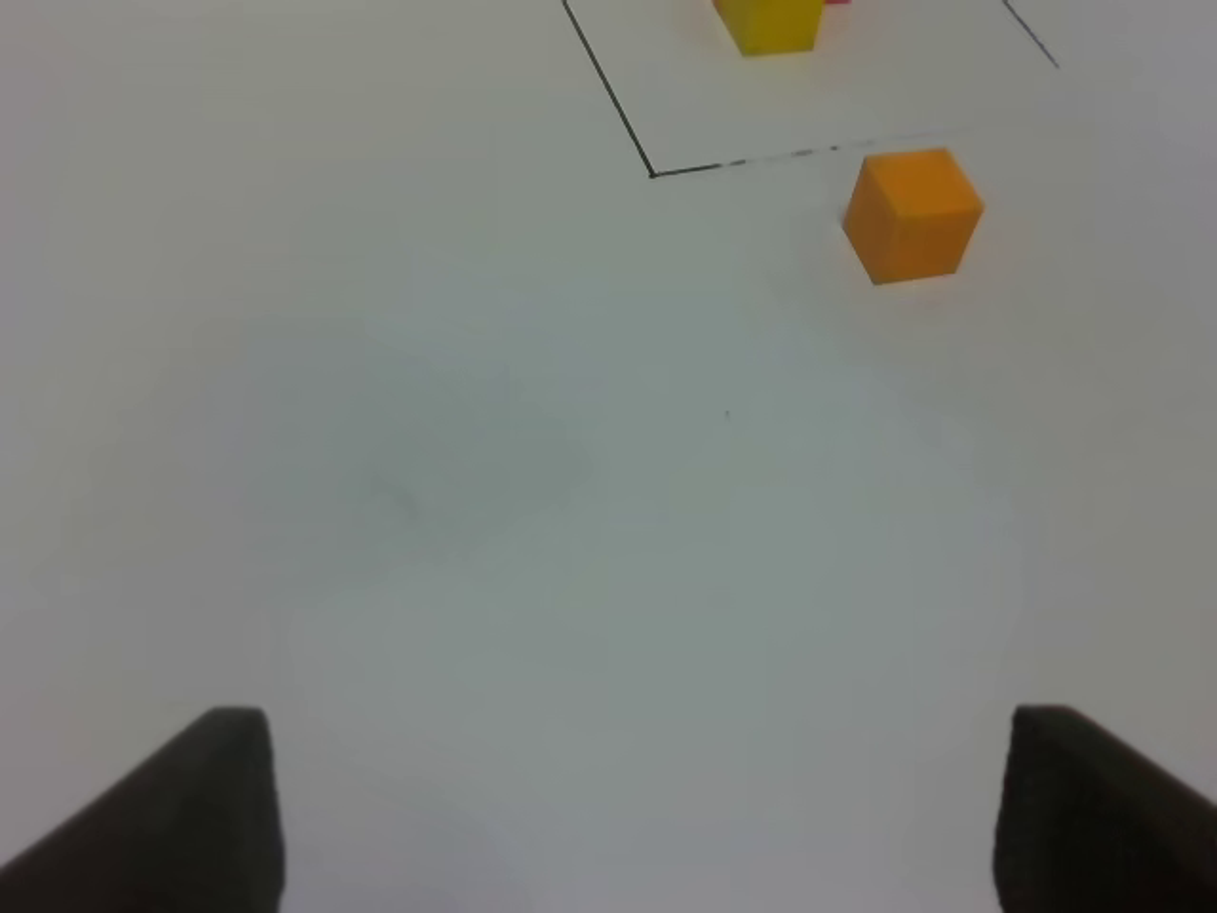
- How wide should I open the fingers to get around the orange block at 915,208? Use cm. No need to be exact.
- 6 cm
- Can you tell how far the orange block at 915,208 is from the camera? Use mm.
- 477 mm
